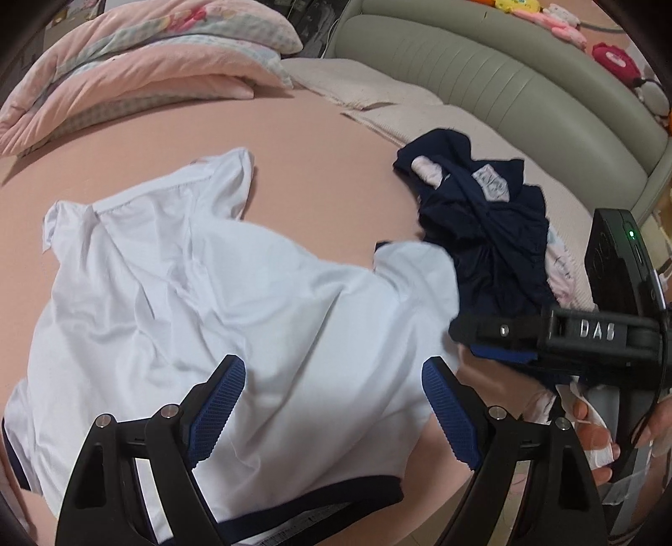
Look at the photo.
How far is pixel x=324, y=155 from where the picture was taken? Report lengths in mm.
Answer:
Close to 388 mm.
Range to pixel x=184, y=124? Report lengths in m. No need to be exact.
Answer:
0.38 m from the camera.
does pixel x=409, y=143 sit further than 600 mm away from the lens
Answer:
No.
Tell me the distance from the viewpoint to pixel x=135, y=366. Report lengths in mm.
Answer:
Looks like 145 mm.
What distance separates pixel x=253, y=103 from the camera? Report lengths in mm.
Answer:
Pixel x=253, y=103 sits about 496 mm away.
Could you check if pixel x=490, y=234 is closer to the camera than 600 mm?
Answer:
Yes.
